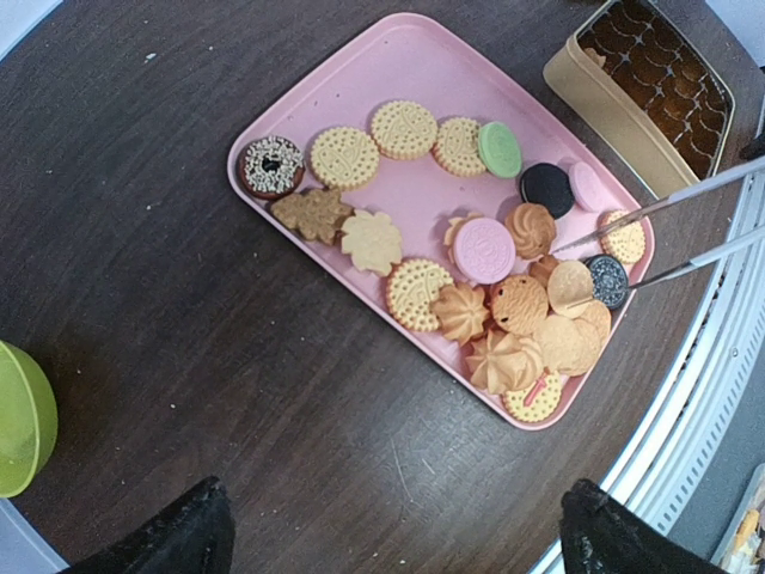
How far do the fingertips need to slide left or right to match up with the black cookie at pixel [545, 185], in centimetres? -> Estimate: 11 centimetres right.
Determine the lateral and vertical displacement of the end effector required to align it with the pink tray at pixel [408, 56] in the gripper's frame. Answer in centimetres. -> You'd move 1 centimetre right and 15 centimetres up.
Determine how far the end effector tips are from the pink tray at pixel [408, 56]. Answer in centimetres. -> My estimate: 32 centimetres.
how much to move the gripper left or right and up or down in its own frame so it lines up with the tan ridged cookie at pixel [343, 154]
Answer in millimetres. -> Move 37 millimetres left and 69 millimetres up.
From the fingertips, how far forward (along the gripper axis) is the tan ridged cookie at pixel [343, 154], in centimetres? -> Roughly 22 centimetres.
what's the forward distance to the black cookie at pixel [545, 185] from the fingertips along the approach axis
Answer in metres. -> 0.23 metres.
